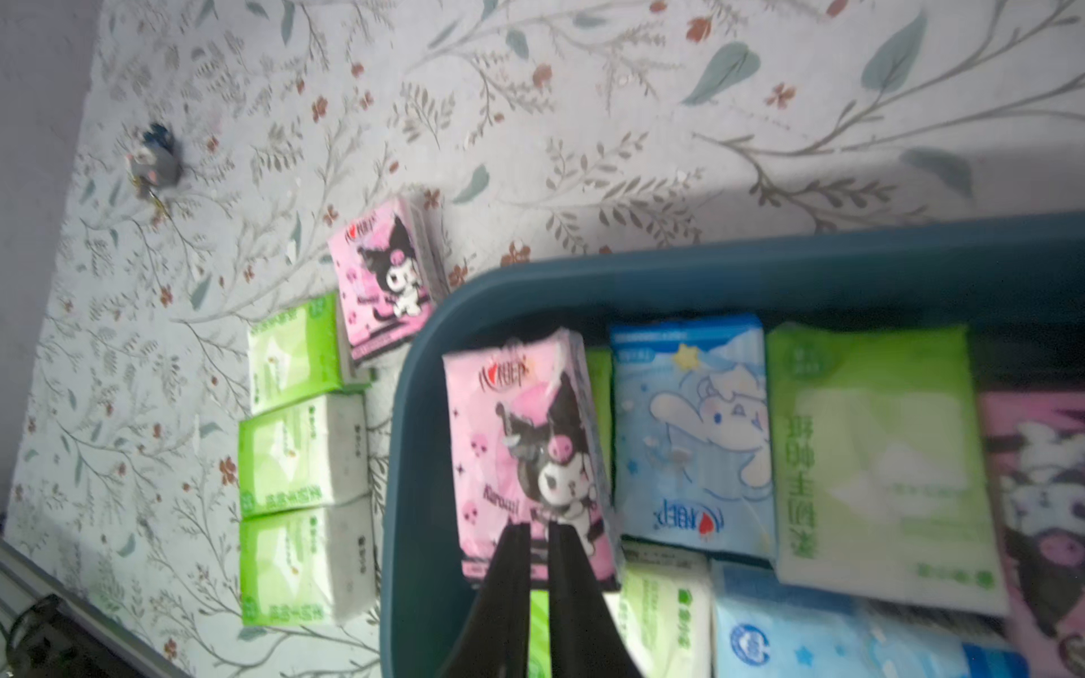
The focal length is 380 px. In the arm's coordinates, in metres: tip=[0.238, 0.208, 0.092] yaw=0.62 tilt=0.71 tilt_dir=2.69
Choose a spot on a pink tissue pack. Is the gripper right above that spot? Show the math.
Pink tissue pack: pixel (529, 474)
Spot straight below the gripper: (610, 481)
Gap right in the picture ≈ -0.010 m
Gap up in the picture ≈ 0.013 m
Picture right, in the arm's axes = (cos(yaw), sin(yaw)) = (cos(0.62), sin(0.62)) = (0.814, 0.581)
Picture up, in the arm's axes = (-sin(yaw), cos(yaw)) = (-0.581, 0.814)
Move = gap right · picture right + gap up · picture up = -0.010 · (0.814, 0.581) + 0.013 · (-0.581, 0.814) = (-0.016, 0.005) m
New position = tip + move = (0.238, 0.208) + (-0.016, 0.005) = (0.222, 0.213) m
Distance to move = √((-0.016)² + 0.005²) = 0.017 m
Lined up (within 0.02 m)? 0.017 < 0.02, so yes
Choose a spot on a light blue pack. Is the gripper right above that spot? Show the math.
Light blue pack: pixel (691, 411)
Spot straight below the gripper: (610, 481)
Gap right in the picture ≈ 0.036 m
Gap up in the picture ≈ 0.030 m
Picture right, in the arm's axes = (cos(yaw), sin(yaw)) = (cos(0.62), sin(0.62)) = (0.814, 0.581)
Picture up, in the arm's axes = (-sin(yaw), cos(yaw)) = (-0.581, 0.814)
Move = gap right · picture right + gap up · picture up = 0.036 · (0.814, 0.581) + 0.030 · (-0.581, 0.814) = (0.012, 0.045) m
New position = tip + move = (0.238, 0.208) + (0.012, 0.045) = (0.250, 0.253) m
Distance to move = √(0.012² + 0.045²) = 0.047 m
Lined up (within 0.02 m)? 0.047 ≥ 0.02, so no
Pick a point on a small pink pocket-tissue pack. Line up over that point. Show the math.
Small pink pocket-tissue pack: pixel (393, 288)
Spot straight below the gripper: (610, 481)
Gap right in the picture ≈ -0.102 m
Gap up in the picture ≈ 0.085 m
Picture right, in the arm's axes = (cos(yaw), sin(yaw)) = (cos(0.62), sin(0.62)) = (0.814, 0.581)
Picture up, in the arm's axes = (-sin(yaw), cos(yaw)) = (-0.581, 0.814)
Move = gap right · picture right + gap up · picture up = -0.102 · (0.814, 0.581) + 0.085 · (-0.581, 0.814) = (-0.132, 0.010) m
New position = tip + move = (0.238, 0.208) + (-0.132, 0.010) = (0.106, 0.218) m
Distance to move = √((-0.132)² + 0.010²) = 0.132 m
Already lined up (within 0.02 m)? 0.132 ≥ 0.02, so no
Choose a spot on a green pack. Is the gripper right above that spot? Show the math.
Green pack: pixel (883, 507)
Spot straight below the gripper: (610, 481)
Gap right in the picture ≈ 0.086 m
Gap up in the picture ≈ 0.006 m (measured parallel to the ground, though from here the point appears below the landing spot)
Picture right, in the arm's axes = (cos(yaw), sin(yaw)) = (cos(0.62), sin(0.62)) = (0.814, 0.581)
Picture up, in the arm's axes = (-sin(yaw), cos(yaw)) = (-0.581, 0.814)
Move = gap right · picture right + gap up · picture up = 0.086 · (0.814, 0.581) + 0.006 · (-0.581, 0.814) = (0.067, 0.055) m
New position = tip + move = (0.238, 0.208) + (0.067, 0.055) = (0.305, 0.263) m
Distance to move = √(0.067² + 0.055²) = 0.087 m
Lined up (within 0.02 m)? 0.087 ≥ 0.02, so no
